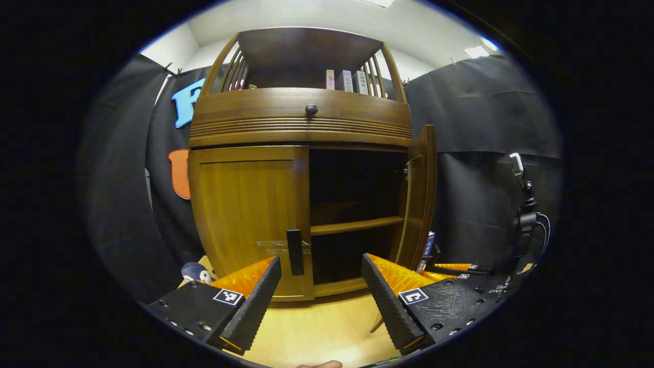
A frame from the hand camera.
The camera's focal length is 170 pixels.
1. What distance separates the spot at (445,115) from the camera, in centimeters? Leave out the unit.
71.7
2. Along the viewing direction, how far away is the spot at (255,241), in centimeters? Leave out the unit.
32.8
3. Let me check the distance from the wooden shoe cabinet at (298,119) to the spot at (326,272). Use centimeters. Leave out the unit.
54.9
